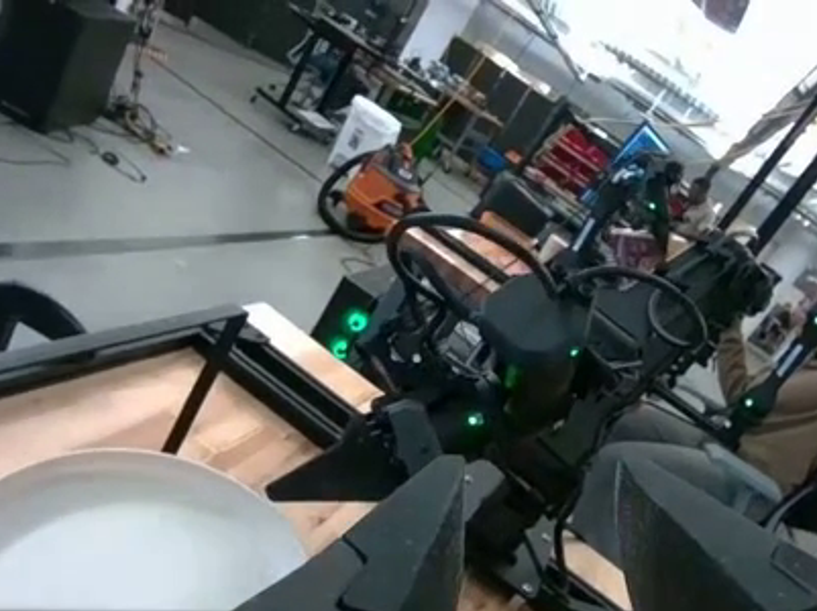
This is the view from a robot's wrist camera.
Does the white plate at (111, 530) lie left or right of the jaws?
Left.
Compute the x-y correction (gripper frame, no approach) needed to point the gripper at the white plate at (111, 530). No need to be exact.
Left: 0.23 meters; down: 0.16 meters.
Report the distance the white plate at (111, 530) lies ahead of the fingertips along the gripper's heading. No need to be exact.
About 0.22 meters.
